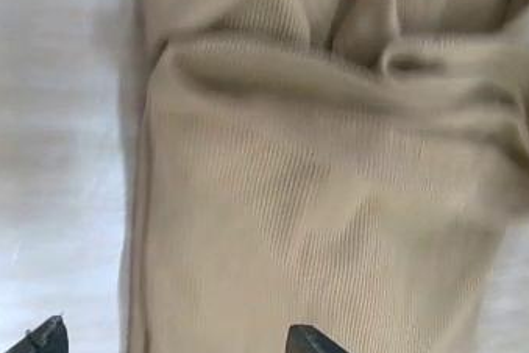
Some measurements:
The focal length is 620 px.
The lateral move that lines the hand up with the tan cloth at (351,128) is 5cm right.
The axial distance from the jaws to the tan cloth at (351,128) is 7cm.
